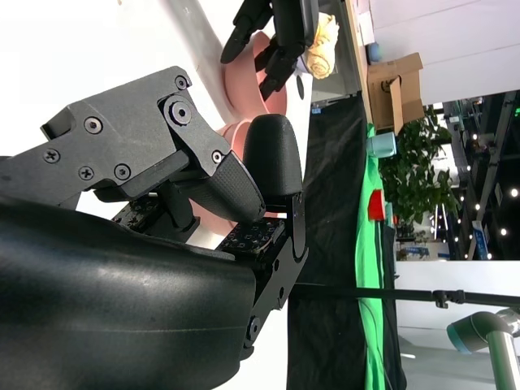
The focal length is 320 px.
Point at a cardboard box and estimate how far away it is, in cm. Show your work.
Pixel: (394, 85)
Edges: (393, 61), (401, 127)
Size in pixels = √((401 − 393)² + (127 − 61)²) = 66 px
Actual size ≈ 36.3 cm
Depth = focal length × actual size / size in pixels = 320 × 36.3 / 66 = 176.0 cm
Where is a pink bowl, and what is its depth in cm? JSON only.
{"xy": [242, 80], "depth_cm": 37.6}
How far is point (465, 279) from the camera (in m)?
1.59
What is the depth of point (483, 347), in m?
1.20
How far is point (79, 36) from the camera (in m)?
0.22
